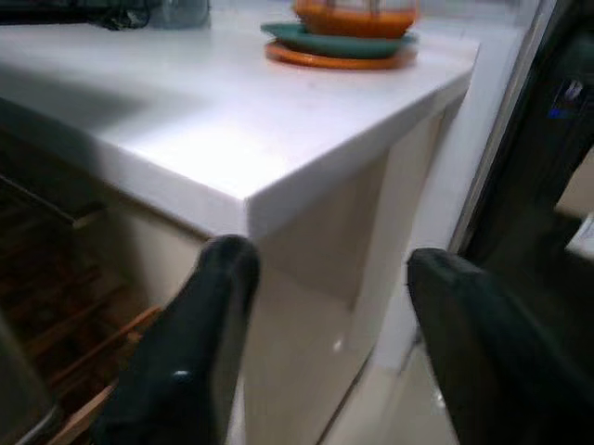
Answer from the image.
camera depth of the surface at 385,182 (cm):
48.8
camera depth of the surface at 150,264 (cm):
32.5
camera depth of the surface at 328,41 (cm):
47.8
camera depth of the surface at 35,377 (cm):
22.3
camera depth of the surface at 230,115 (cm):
32.8
